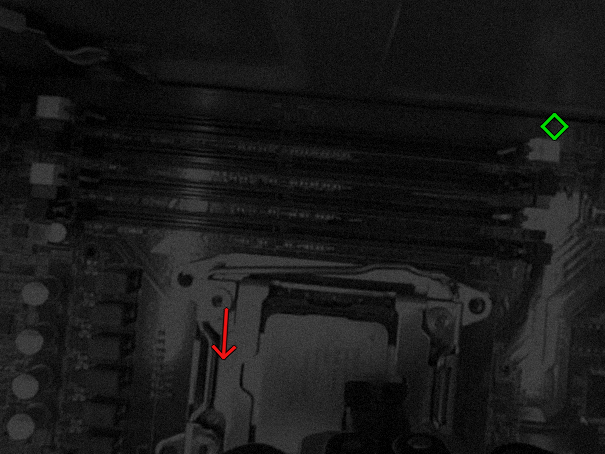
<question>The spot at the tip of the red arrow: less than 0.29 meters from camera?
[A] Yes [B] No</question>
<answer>A</answer>
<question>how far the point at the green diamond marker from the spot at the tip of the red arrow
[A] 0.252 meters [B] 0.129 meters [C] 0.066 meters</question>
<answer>B</answer>
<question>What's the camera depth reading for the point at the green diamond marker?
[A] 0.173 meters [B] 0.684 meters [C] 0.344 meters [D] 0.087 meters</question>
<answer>A</answer>
